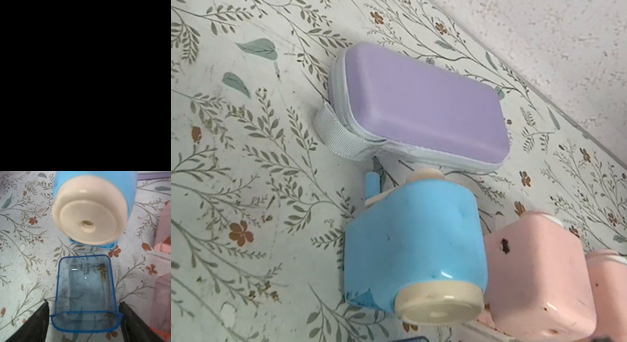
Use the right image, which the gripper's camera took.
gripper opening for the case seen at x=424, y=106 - 76mm
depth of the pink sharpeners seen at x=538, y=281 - 282mm
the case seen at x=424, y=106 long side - 159mm
